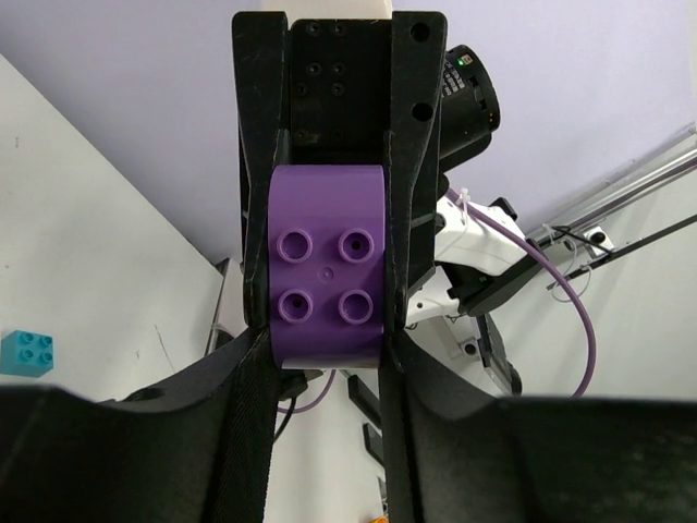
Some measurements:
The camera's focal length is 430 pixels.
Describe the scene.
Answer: Black gripper fingers hold a purple toy brick with a curved top in the middle of the view. A small teal brick sits on a white surface to the left. Behind the gripper are white and black robot arm parts, a purple cable and a pale wall.
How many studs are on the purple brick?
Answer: There are four studs on the purple brick.
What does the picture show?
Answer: A wrist camera view of black grippers holding a purple toy brick, with a teal brick on a white surface and robot arm parts nearby.
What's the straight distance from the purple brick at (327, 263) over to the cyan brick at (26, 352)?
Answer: About 36 cm.
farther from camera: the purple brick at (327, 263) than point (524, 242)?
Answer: no
